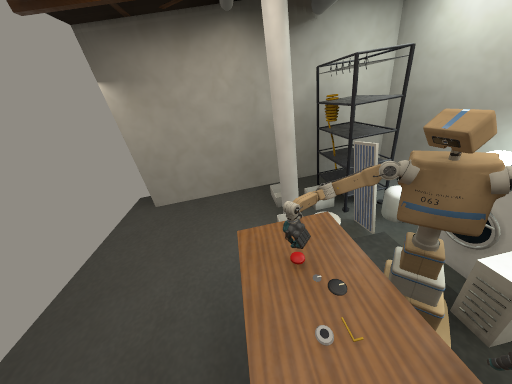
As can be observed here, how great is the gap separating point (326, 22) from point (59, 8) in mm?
3520

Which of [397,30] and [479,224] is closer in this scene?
[479,224]

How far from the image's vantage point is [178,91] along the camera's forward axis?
3.197 m

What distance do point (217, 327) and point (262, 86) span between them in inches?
138.65

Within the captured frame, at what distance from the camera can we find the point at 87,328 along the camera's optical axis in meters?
1.910

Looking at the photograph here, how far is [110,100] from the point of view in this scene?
10.227 feet

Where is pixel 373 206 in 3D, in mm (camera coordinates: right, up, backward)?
(1371, -169, -2212)

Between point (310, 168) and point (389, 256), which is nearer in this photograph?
point (389, 256)

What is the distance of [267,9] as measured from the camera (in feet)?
6.072

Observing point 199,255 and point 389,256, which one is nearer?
point 389,256

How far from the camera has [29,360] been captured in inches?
67.98

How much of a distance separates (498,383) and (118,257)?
12.777 ft

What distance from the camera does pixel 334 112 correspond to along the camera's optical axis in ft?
9.653

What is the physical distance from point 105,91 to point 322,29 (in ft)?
12.021

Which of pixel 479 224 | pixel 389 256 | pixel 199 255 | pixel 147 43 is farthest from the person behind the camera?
pixel 147 43

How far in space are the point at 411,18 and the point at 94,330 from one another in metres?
5.920

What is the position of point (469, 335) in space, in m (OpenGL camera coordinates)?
(1.574, -1.058, -1.397)

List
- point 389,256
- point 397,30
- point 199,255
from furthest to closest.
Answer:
point 397,30
point 199,255
point 389,256

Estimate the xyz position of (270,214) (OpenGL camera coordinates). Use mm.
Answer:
(243, -376, -3171)

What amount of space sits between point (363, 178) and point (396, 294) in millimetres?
618

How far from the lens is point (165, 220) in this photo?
351.8 centimetres

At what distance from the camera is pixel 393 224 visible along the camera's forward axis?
253.1 centimetres

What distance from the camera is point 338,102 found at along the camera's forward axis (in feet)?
8.474
